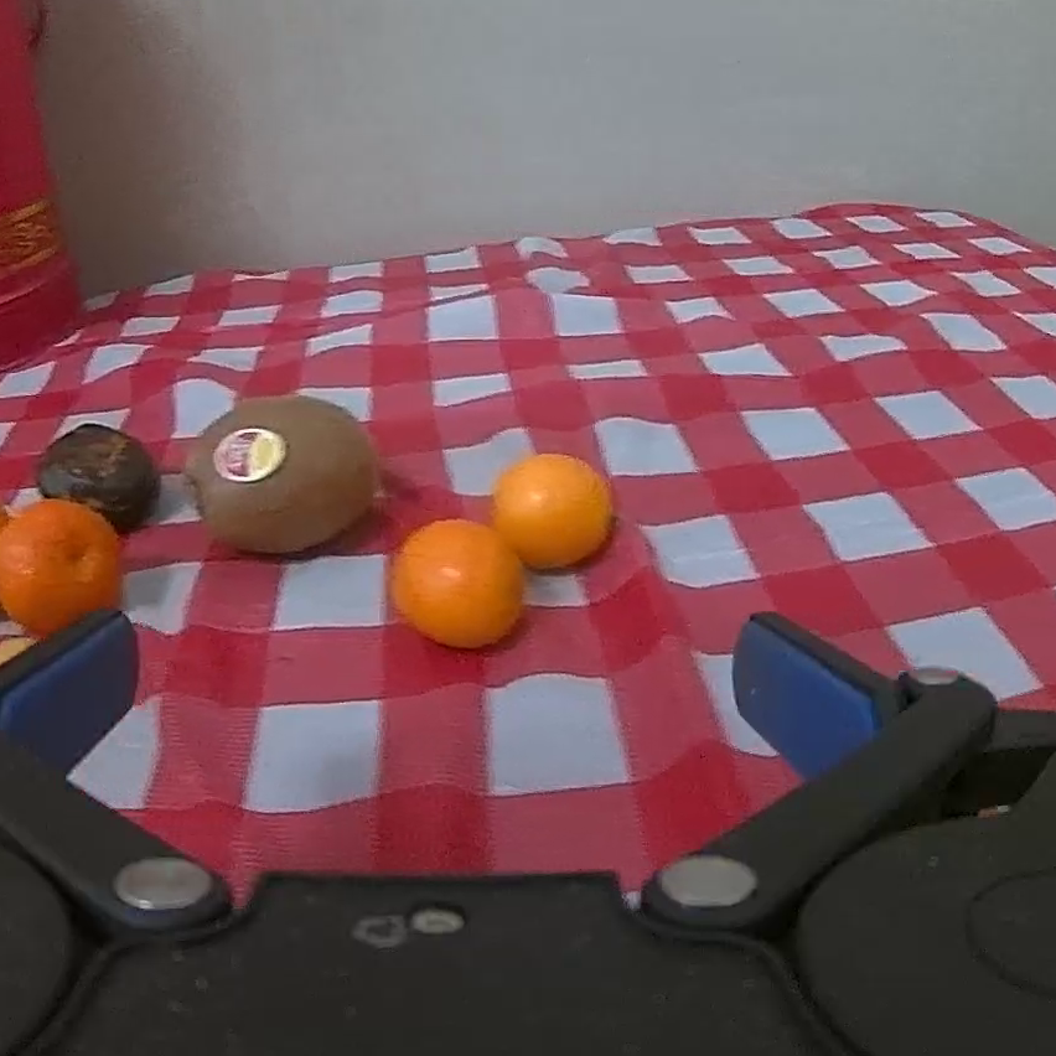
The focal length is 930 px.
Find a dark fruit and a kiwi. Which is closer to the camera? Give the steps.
Dark fruit: at (101, 469), depth: about 28.9 cm
Kiwi: at (279, 475), depth: about 25.3 cm
Comparison: 25.3 < 28.9
Answer: kiwi
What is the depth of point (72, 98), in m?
0.52
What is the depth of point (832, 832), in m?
0.06
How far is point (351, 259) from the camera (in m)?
0.57
